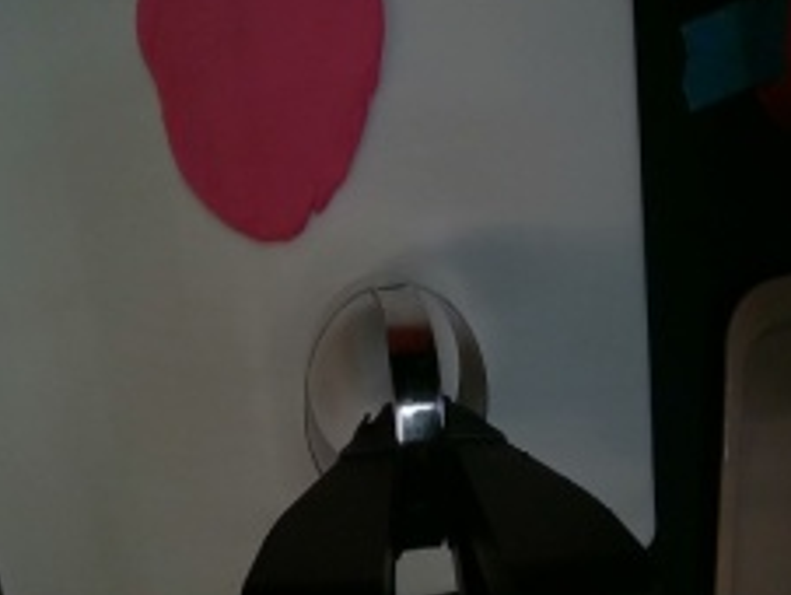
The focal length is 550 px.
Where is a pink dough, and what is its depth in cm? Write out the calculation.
Location: (264, 78)
Endpoints: (155, 80), (376, 80)
Span in pixels = 376 - 155 = 221 px
Actual span: about 8.3 cm
Distance = focal length * actual span / span in pixels = 550 * 8.3 / 221 = 20.7 cm
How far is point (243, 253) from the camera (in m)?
0.22
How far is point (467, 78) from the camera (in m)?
0.21
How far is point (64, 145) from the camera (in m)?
0.21
